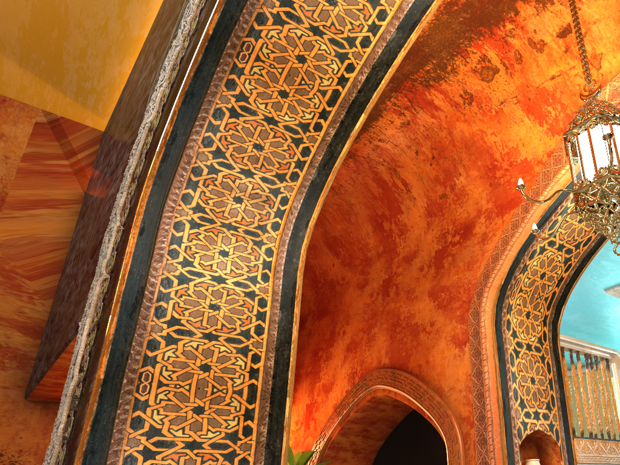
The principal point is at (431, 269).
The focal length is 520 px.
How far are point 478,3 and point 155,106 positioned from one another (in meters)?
2.66

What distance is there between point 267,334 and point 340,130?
59.4 inches

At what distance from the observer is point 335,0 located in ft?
10.3

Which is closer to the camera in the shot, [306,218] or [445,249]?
[306,218]

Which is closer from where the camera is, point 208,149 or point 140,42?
point 208,149

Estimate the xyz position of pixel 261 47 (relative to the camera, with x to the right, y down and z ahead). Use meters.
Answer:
(-1.08, -1.36, 3.16)

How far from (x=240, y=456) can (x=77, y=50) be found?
6370 mm

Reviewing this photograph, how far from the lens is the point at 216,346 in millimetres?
3224

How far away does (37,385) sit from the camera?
5.39m

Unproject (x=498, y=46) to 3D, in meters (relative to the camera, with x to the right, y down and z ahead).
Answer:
(0.56, -2.06, 4.78)

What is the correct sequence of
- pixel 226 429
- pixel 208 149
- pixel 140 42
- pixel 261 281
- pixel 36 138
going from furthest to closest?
pixel 36 138 > pixel 140 42 > pixel 261 281 > pixel 208 149 > pixel 226 429

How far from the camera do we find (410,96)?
5.33 meters

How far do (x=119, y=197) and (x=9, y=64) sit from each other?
6.00 metres

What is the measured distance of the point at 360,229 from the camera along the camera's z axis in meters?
6.98

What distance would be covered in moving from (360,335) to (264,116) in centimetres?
389

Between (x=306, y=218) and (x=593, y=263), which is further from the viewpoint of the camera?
(x=593, y=263)

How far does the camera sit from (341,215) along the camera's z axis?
705 centimetres

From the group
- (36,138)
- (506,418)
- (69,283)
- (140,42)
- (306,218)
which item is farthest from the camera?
(36,138)

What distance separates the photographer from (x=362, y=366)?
6.59 meters

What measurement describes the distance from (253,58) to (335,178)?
338cm

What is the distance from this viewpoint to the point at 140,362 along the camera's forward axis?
291cm

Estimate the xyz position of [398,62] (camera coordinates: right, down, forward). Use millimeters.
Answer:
(-272, -1418, 3527)

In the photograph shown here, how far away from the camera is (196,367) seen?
3100 millimetres
